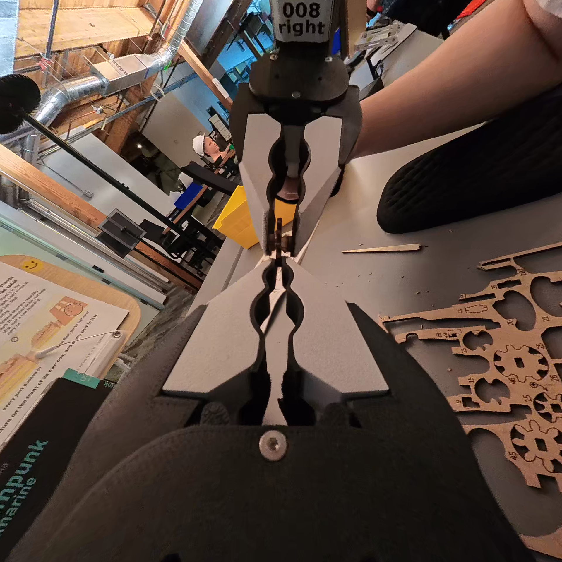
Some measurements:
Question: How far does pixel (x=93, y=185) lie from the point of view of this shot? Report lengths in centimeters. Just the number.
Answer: 453.9

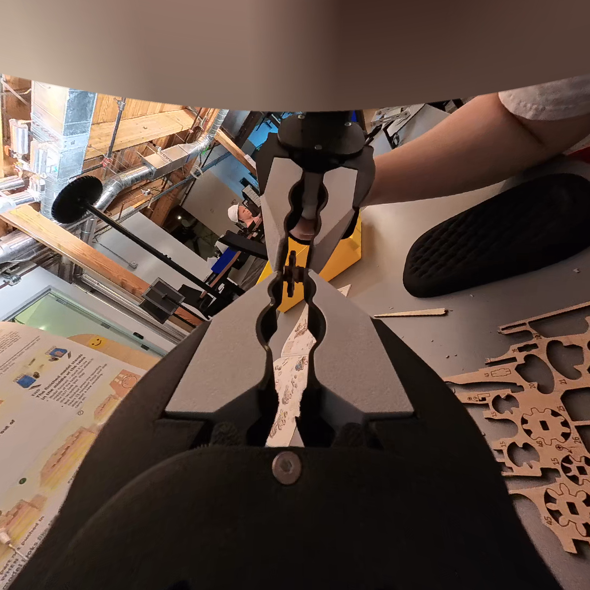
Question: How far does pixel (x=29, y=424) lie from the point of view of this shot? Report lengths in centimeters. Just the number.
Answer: 34.7

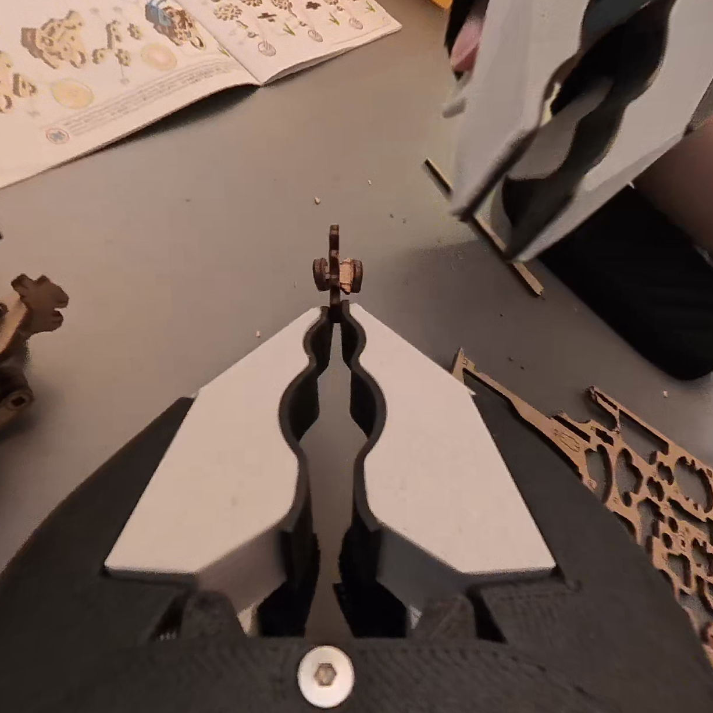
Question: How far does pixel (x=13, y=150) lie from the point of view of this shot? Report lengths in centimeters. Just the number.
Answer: 16.9

